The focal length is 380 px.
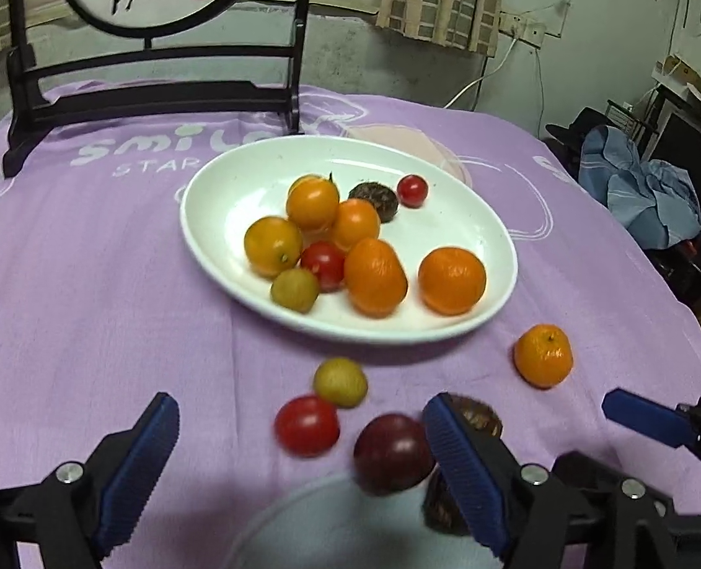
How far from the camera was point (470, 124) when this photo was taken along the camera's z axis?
53.7 cm

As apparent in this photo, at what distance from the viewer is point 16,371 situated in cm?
15.1

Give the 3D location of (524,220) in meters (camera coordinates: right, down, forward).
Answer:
(0.183, -0.066, 0.365)

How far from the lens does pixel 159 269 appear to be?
23.1 centimetres

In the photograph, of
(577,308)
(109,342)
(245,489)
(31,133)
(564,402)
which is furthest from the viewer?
(31,133)

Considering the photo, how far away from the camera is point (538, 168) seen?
47.3 centimetres

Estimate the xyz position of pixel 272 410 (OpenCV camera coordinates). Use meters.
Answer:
(-0.039, 0.064, 0.183)

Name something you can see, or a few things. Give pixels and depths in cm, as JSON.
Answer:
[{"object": "yellow-green fruit", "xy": [339, 381], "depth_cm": 18.3}, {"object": "greenish-yellow fruit", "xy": [295, 290], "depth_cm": 20.7}, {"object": "lone orange", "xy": [543, 355], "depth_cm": 22.0}, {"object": "white plate", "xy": [499, 249], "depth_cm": 28.8}, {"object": "purple-covered tabletop", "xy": [22, 305], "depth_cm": 18.1}, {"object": "dark purple fruit", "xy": [392, 452], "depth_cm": 15.0}]

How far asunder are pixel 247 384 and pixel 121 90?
38.2 centimetres

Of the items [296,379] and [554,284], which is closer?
[296,379]

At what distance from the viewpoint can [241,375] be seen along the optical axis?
0.633 ft

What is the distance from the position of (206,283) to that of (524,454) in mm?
225

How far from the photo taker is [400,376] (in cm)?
21.7

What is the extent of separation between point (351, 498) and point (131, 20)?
477 mm

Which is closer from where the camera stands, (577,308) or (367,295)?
(367,295)

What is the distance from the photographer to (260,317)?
8.77 inches

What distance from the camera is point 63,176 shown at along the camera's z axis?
0.933 feet

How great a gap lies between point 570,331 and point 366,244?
18.5 cm
